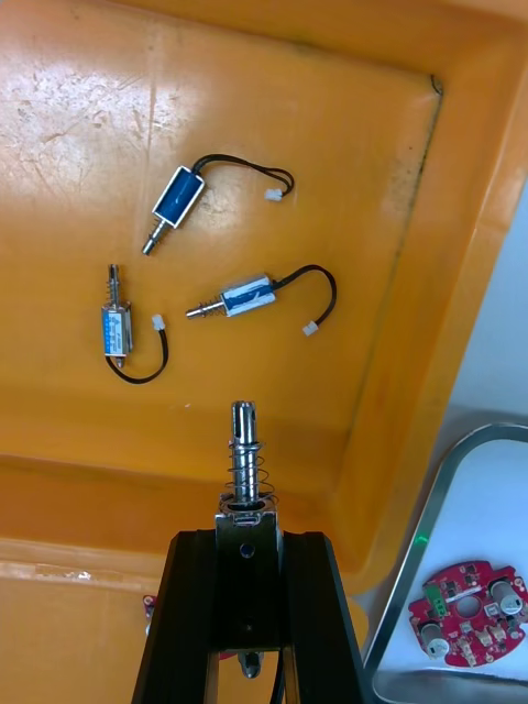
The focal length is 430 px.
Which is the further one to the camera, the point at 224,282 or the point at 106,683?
the point at 106,683

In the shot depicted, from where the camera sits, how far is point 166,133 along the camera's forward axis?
0.763 ft

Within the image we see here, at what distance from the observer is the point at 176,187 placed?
0.753 ft

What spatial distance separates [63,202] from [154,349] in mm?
98

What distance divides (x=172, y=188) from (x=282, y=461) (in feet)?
0.617

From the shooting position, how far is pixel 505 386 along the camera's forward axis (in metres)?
0.287

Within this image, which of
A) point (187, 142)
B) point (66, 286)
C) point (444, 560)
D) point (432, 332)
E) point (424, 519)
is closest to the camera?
point (432, 332)

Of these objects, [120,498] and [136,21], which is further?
[120,498]

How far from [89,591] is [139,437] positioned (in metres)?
0.137

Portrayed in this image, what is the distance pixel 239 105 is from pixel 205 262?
0.283 feet

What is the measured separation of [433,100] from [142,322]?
0.207 meters

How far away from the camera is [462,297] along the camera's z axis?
0.655 feet

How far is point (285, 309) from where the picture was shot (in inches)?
10.40

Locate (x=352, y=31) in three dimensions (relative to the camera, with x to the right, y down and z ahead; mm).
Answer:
(47, -147, 203)

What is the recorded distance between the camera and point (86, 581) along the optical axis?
0.239m

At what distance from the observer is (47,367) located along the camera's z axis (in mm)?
270

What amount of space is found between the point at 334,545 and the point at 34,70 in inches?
12.41

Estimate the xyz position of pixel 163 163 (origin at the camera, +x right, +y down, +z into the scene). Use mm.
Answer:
(-50, -98, 237)

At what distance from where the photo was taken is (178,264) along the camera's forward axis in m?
0.253

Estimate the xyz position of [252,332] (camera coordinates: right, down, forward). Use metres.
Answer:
(-0.001, -0.005, 0.268)

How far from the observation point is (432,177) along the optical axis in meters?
0.233

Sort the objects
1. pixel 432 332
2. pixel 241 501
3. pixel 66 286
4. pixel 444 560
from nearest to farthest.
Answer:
pixel 241 501 → pixel 432 332 → pixel 66 286 → pixel 444 560

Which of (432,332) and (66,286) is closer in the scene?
(432,332)
